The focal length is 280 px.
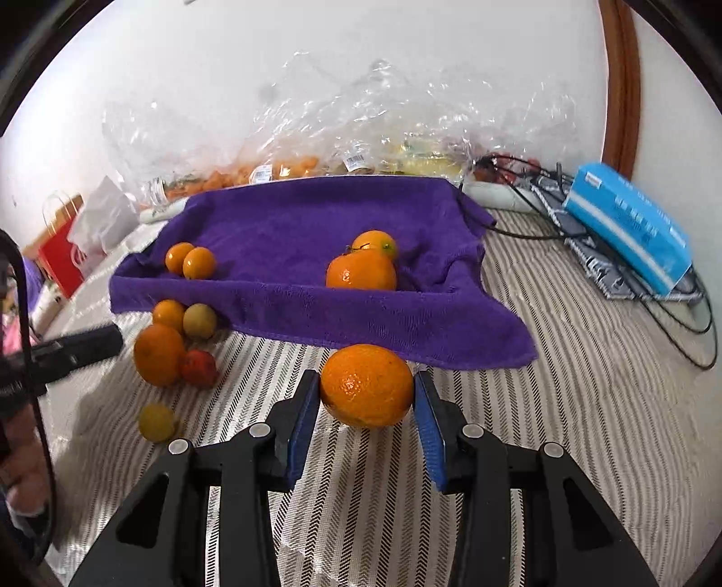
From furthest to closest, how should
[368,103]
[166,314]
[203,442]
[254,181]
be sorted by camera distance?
[254,181], [368,103], [166,314], [203,442]

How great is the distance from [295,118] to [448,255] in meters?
0.369

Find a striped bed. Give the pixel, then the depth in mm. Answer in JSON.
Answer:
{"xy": [564, 406], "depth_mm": 123}

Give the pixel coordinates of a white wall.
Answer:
[225, 53]

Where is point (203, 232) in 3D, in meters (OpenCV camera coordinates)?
(-0.214, -0.097, 0.309)

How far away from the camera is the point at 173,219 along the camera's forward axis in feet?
0.935

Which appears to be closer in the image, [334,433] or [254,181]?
[334,433]

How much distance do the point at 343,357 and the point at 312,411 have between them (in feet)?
0.085

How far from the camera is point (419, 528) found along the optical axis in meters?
0.092

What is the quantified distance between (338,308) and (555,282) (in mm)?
187

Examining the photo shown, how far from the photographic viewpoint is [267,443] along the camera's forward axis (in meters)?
0.072

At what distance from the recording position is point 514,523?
0.085 metres

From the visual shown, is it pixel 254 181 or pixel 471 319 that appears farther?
pixel 254 181

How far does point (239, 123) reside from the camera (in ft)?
1.197

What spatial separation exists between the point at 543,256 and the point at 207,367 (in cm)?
29.9

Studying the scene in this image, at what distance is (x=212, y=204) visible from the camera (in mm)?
330

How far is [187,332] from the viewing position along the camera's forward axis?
0.172 m

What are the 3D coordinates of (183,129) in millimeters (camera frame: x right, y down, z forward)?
(-326, -316, 339)

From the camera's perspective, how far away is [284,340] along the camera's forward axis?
0.179 m
